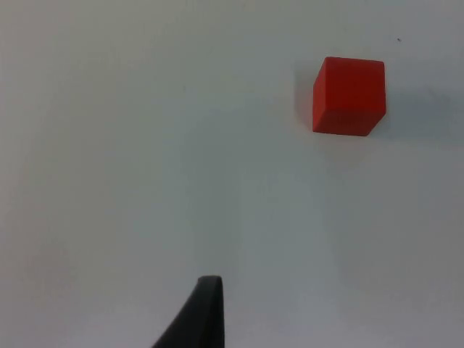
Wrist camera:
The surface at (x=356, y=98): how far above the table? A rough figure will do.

roughly 48 millimetres

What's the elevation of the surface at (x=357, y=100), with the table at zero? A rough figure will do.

roughly 48 millimetres

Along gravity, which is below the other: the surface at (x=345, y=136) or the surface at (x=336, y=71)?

the surface at (x=345, y=136)

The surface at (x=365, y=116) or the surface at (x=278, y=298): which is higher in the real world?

the surface at (x=365, y=116)

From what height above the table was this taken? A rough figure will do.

roughly 357 millimetres

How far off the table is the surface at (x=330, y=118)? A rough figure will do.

roughly 31 millimetres

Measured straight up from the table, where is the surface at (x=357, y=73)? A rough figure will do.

roughly 49 millimetres

